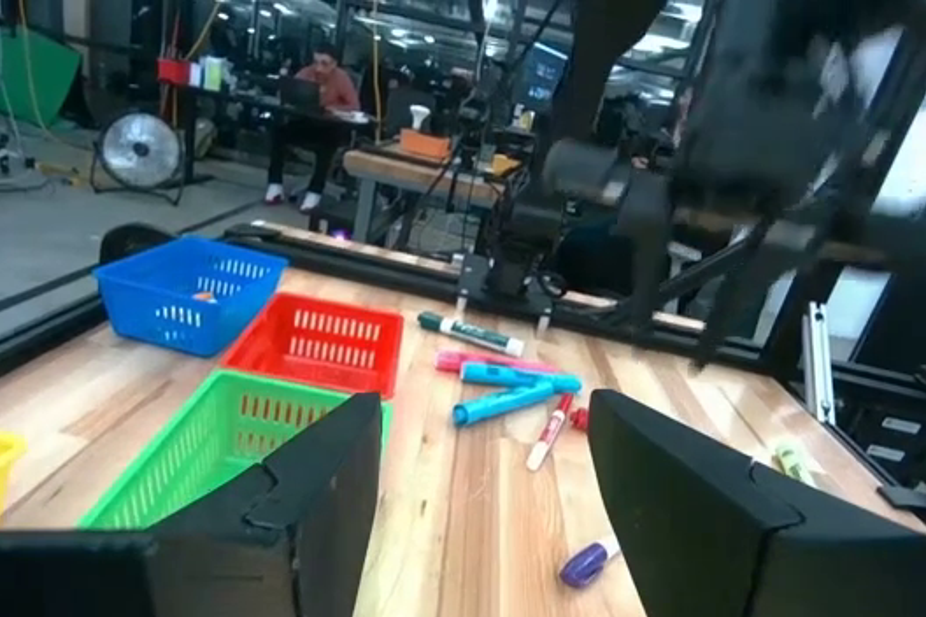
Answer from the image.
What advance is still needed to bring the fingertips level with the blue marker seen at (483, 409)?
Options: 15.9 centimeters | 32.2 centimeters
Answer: 32.2 centimeters
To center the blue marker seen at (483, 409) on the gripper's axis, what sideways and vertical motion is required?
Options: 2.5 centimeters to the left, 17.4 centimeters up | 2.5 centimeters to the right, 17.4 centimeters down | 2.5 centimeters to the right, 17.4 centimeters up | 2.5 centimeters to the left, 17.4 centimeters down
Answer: 2.5 centimeters to the right, 17.4 centimeters down
